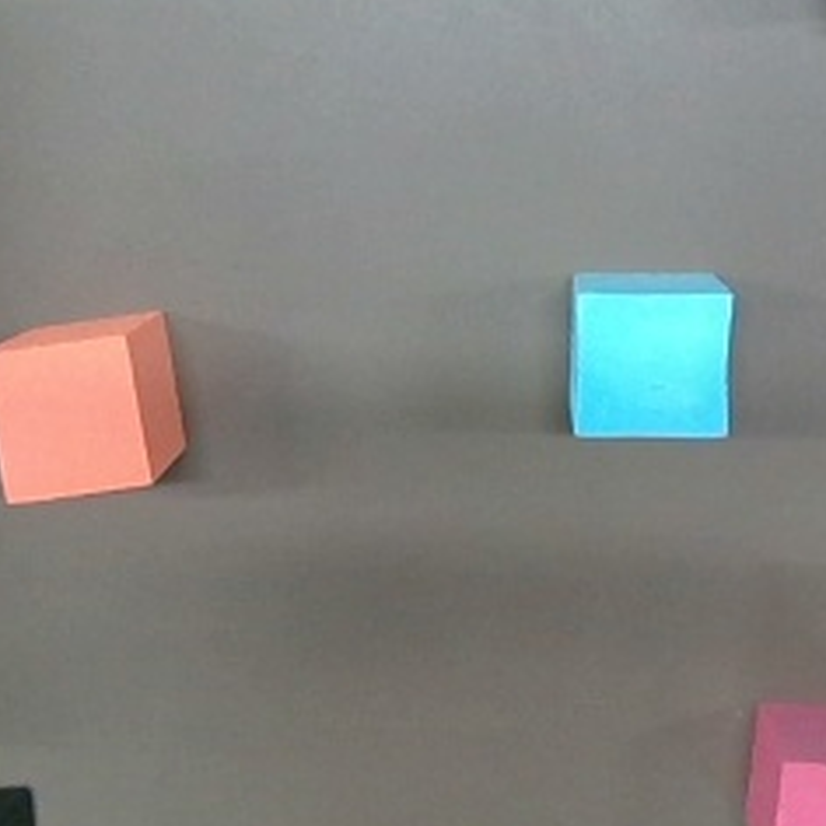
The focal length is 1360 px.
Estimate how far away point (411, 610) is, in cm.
61.1
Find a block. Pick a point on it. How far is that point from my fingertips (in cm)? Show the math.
Where the fingertips would meet: at (443, 825), depth ≈ 16.4 cm
Block: at (85, 418), depth ≈ 53.4 cm
Forward = object depth - fingertip depth = 53.4 - 16.4 = 37.0 cm
Right of the fingertips ≈ -16.4 cm
Down from the fingertips ≈ -2.1 cm
Distance = √(forward² + right² + down²) = √(37.0² + (-16.4)² + (-2.1)²) = 40.5 cm
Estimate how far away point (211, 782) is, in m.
0.622
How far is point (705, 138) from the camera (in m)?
0.581
